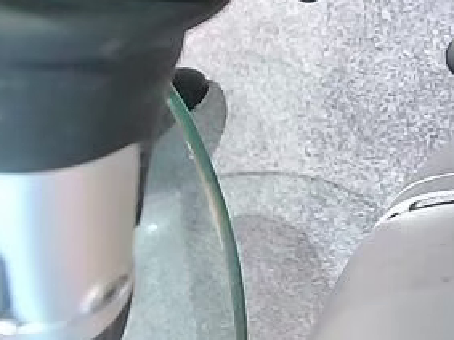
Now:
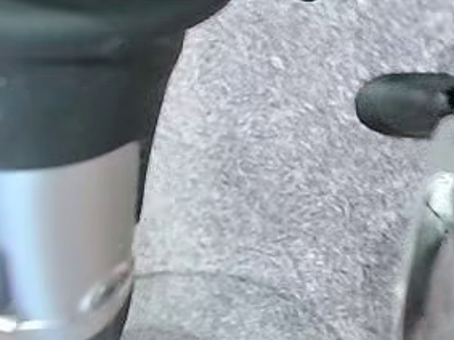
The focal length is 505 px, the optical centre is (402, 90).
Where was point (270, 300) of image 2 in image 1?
[356, 205]
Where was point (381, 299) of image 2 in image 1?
hidden
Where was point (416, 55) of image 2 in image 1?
out of view
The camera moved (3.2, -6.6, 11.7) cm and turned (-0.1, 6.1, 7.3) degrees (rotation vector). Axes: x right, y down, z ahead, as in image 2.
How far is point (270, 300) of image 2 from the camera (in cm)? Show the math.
Same point in image 1: (356, 205)
Lens distortion: small
With the camera's turn undone = (356, 205) rotated by (0.1, -6.1, -7.3) degrees = (316, 214)
Shift in y = 214 − 300 = -86 px
Pixels from centre = 214 − 90 = 124 px
Depth = (focal length × move down − pixels from centre × move ahead) ÷ shift = (505 × (-6.6) − 124 × 11.7) ÷ (-86) = (-3333 − 1450.8) ÷ (-86) = -4783.8 ÷ (-86) = 55.6 cm
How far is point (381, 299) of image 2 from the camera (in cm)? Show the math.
Same point in image 1: hidden, so can't triangulate
Depth by eye ≈ 55.2 cm
